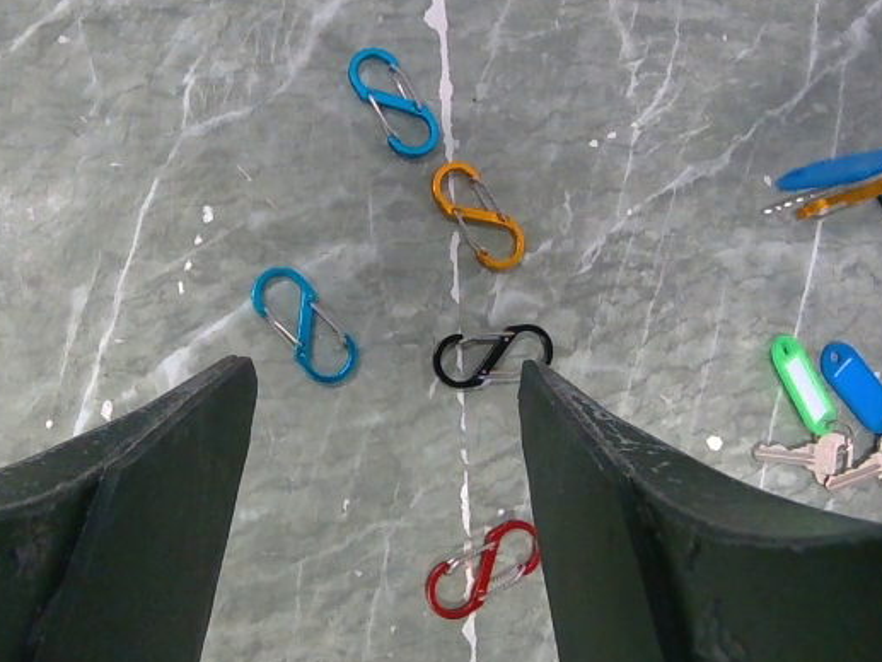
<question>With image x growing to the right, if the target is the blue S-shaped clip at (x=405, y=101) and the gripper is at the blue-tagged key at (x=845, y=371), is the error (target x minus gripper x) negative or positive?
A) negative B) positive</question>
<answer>A)</answer>
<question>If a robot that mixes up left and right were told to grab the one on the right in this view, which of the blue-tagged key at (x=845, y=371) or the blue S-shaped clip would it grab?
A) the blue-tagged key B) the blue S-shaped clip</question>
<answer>B)</answer>
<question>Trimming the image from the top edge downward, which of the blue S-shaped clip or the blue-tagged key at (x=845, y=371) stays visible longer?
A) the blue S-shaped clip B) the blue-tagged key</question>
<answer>B)</answer>
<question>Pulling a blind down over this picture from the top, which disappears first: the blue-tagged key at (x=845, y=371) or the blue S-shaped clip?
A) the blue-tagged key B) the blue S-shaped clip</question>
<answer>B)</answer>
